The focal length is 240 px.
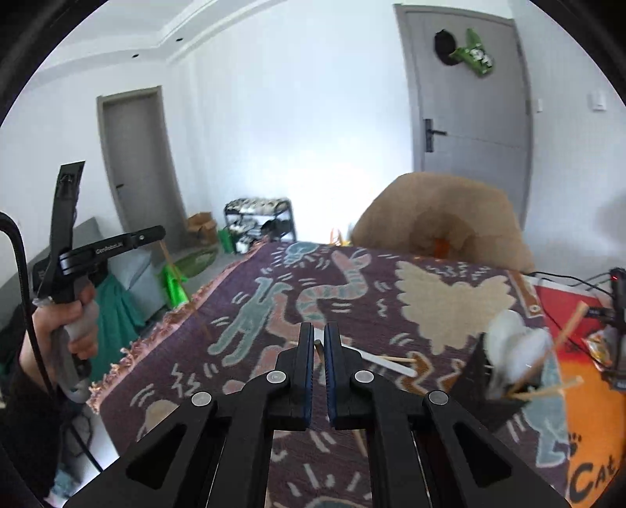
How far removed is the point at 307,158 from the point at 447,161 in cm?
104.2

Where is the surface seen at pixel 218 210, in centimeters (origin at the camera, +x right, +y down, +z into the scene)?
(-109.2, -65.0, 246.1)

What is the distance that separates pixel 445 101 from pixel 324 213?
4.244ft

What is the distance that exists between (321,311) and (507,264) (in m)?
0.486

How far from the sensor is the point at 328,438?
22.1 cm

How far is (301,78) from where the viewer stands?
138.1cm

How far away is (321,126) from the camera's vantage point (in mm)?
1550

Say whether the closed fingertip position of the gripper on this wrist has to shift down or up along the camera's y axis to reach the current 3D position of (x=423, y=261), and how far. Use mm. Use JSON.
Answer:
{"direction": "up", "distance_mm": 53}

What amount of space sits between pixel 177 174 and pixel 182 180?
0.346ft

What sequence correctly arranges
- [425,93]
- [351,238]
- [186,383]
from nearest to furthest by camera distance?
1. [186,383]
2. [351,238]
3. [425,93]

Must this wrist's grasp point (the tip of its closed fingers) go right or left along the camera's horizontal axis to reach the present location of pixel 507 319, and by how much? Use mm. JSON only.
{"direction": "right", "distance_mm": 159}

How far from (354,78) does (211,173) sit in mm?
1692

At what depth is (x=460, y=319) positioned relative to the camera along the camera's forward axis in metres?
0.344

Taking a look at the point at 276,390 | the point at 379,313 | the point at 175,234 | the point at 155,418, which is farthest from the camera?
the point at 175,234

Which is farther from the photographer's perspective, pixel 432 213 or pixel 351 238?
pixel 351 238

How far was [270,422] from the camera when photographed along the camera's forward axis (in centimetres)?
6.6

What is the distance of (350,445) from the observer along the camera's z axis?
0.690ft

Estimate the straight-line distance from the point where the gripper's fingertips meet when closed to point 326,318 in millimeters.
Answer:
269

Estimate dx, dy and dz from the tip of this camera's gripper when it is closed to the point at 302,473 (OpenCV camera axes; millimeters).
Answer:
(-16, 178, 55)

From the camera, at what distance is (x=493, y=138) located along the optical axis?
1.072 meters

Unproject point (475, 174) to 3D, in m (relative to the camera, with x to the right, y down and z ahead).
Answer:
(1.056, -0.632, 1.265)

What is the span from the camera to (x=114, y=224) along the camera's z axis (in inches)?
65.25

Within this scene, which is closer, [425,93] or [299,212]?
[425,93]

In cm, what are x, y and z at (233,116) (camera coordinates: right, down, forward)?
(-74.8, -137.9, 176.3)

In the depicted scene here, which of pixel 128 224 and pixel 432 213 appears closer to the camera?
pixel 432 213

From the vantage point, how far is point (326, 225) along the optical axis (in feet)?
6.562

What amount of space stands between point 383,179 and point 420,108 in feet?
1.949
